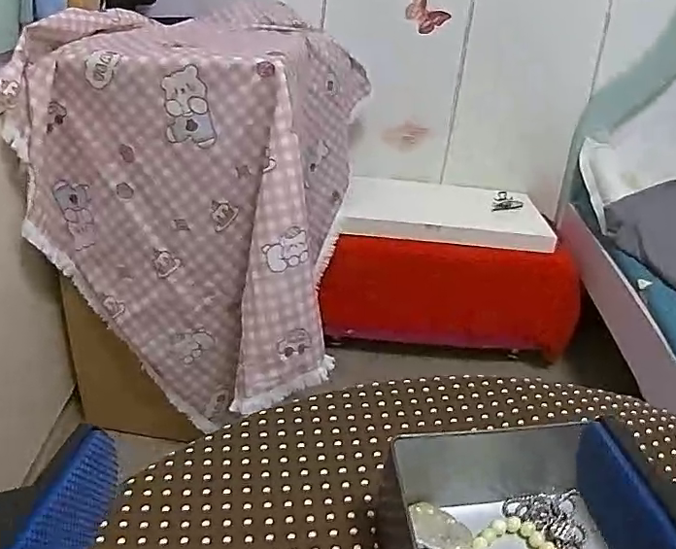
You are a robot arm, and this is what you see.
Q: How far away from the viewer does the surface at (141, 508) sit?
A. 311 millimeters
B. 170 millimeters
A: A
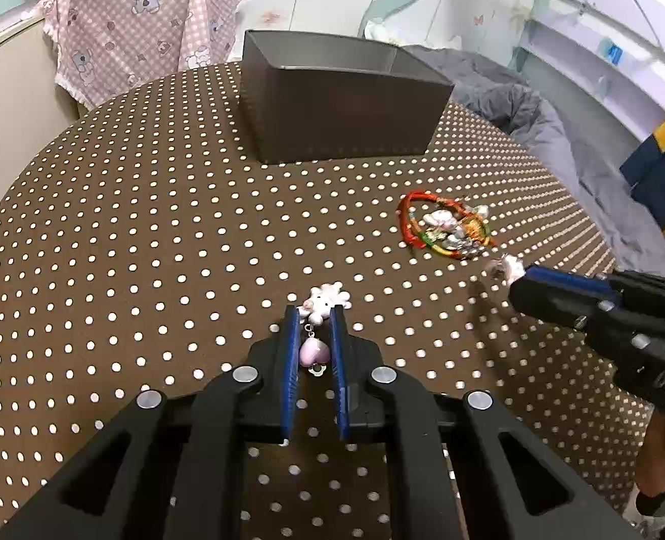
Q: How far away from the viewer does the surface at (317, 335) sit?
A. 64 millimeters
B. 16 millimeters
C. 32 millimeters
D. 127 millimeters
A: D
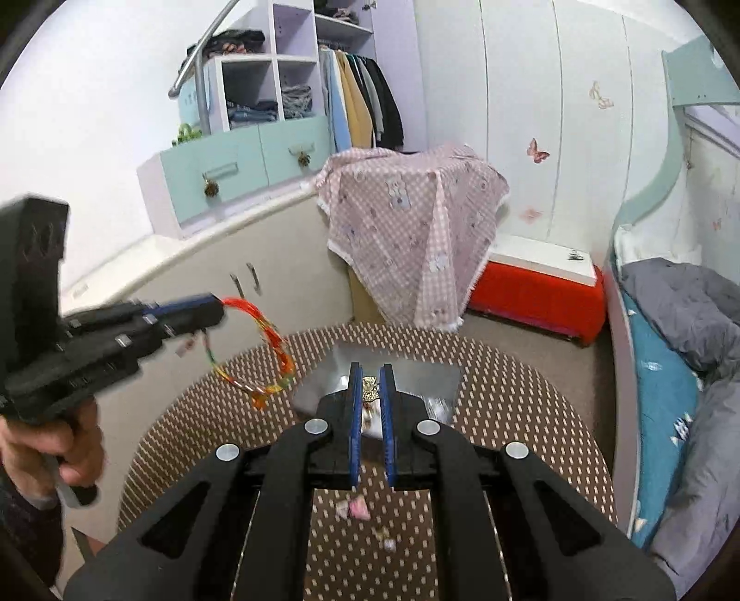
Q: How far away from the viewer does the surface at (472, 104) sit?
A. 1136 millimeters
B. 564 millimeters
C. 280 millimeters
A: A
